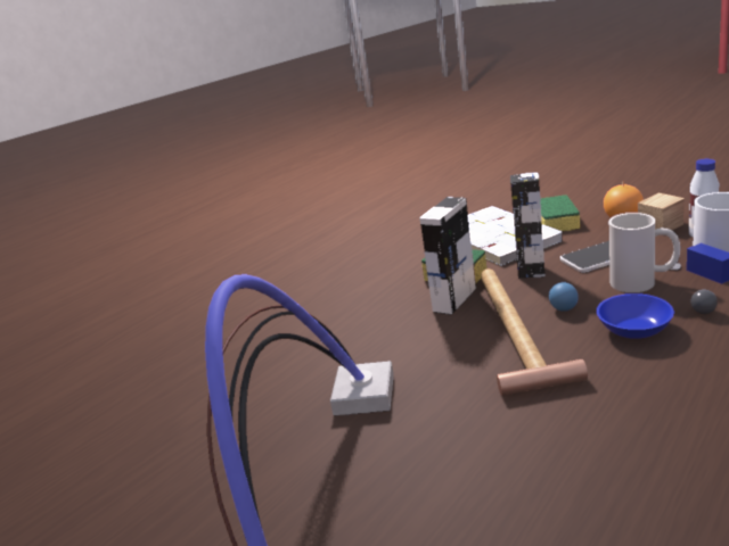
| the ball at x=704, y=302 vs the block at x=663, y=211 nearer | the ball |
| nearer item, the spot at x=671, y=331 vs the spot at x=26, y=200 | the spot at x=671, y=331 |
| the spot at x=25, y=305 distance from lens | 140.5cm |
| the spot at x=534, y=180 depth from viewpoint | 107.9cm |
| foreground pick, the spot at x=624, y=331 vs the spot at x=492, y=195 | the spot at x=624, y=331 |
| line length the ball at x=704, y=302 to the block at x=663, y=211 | 30.3cm |
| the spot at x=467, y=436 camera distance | 81.0cm |
